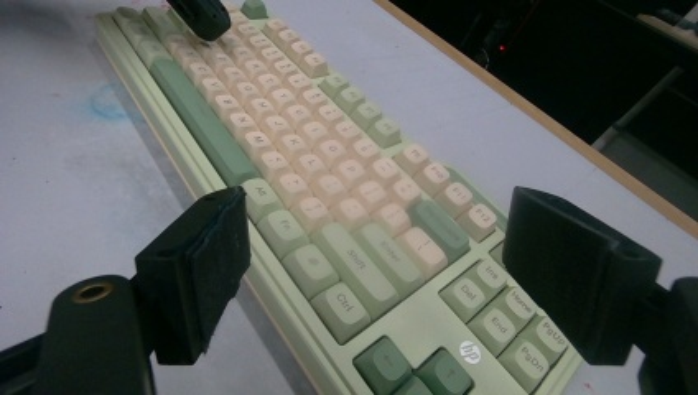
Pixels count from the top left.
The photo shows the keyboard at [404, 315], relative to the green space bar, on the right.
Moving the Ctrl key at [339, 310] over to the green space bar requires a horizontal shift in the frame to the left.
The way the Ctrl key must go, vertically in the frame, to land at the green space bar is up.
